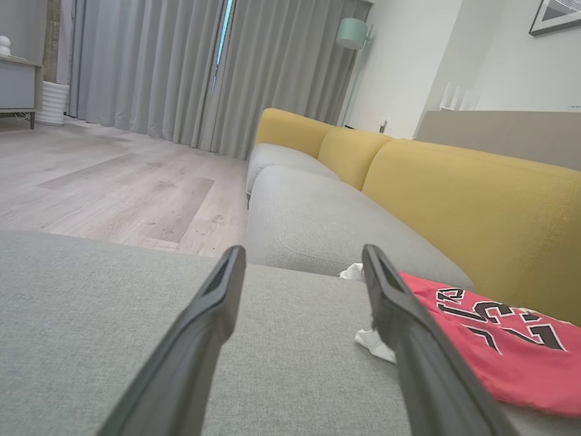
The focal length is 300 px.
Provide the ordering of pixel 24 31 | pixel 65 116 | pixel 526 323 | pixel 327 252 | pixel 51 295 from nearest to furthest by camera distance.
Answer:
pixel 51 295 → pixel 526 323 → pixel 327 252 → pixel 24 31 → pixel 65 116

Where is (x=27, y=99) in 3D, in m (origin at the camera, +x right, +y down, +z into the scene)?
(-1.902, -0.863, 2.163)

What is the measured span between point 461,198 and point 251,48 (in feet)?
10.104

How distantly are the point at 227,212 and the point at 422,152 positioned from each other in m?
1.067

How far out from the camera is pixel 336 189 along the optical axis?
4.211ft

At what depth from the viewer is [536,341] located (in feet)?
1.088

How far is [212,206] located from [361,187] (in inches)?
34.81

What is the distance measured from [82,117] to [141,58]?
2.959 ft

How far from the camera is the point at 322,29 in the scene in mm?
3289

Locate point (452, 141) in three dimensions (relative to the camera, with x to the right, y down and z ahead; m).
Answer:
(0.854, -0.402, 1.529)

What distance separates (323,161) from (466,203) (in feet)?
5.578

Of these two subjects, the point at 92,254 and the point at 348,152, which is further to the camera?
the point at 348,152

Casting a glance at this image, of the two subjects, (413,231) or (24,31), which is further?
(24,31)

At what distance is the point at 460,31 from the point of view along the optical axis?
1689mm

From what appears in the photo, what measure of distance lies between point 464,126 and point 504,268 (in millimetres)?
994

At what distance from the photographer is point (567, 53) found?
122.6cm

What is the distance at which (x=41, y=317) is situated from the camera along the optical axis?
0.245 m

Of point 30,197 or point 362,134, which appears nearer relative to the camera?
point 30,197

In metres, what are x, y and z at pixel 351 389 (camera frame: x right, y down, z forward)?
(0.053, 0.149, 0.247)

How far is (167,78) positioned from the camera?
3.260 meters

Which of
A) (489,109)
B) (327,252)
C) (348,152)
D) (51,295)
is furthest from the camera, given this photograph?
(348,152)

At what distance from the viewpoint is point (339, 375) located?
0.846 feet

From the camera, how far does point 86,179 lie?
1.621 meters
